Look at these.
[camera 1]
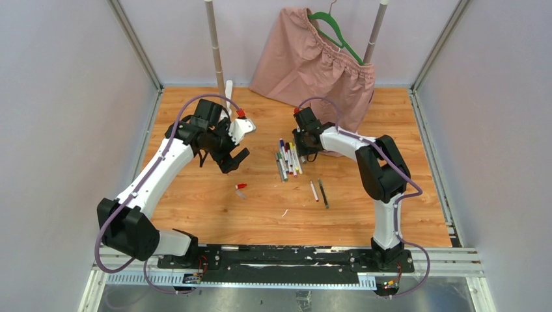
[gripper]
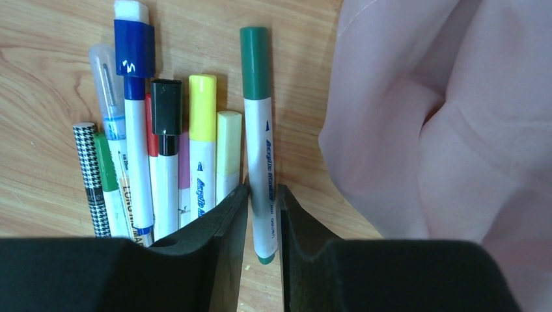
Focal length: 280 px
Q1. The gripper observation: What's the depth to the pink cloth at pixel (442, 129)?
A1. 100mm.

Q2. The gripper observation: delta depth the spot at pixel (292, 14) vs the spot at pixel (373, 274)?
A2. 90mm.

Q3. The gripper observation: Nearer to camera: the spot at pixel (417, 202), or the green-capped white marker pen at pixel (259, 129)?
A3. The spot at pixel (417, 202).

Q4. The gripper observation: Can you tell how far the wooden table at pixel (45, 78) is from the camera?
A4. 142mm.

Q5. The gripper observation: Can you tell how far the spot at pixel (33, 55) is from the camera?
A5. 138mm.

